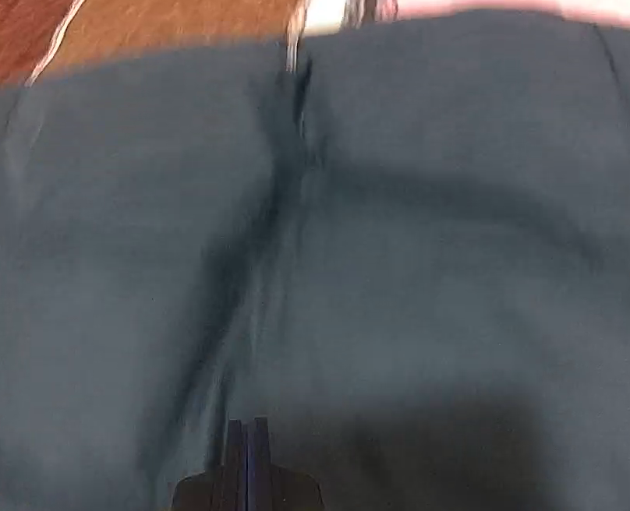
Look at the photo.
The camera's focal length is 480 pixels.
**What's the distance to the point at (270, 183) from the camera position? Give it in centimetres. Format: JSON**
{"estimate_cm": 18.7}

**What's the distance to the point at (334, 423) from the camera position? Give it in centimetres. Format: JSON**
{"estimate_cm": 14.5}

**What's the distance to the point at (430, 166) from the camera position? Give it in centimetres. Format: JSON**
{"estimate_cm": 17.5}

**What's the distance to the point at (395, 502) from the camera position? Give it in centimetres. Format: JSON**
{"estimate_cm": 12.8}

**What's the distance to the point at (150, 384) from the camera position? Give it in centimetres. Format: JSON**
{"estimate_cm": 15.6}

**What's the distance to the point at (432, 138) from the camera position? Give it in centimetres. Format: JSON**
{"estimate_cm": 17.8}

